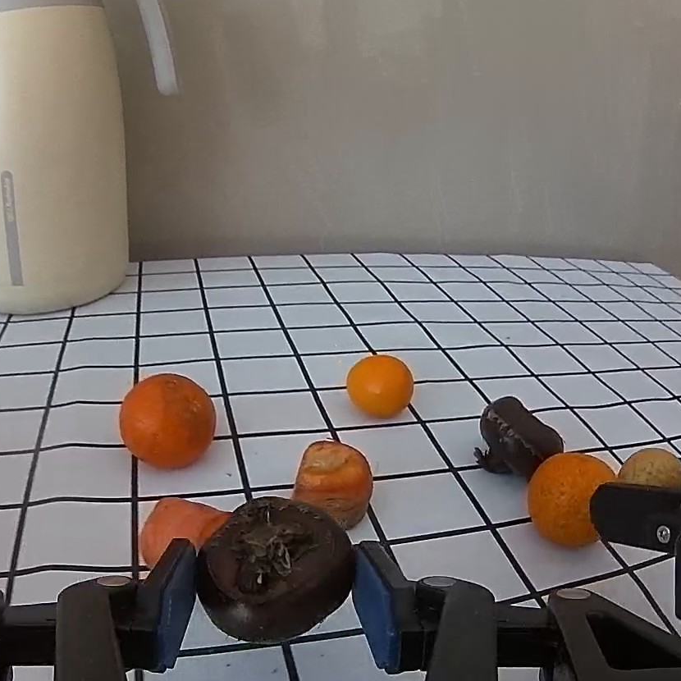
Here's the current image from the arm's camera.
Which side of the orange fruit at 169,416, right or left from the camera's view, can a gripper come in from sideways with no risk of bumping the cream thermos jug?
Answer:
right
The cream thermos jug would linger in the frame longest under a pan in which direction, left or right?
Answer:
left
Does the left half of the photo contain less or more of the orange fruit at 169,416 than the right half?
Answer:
more
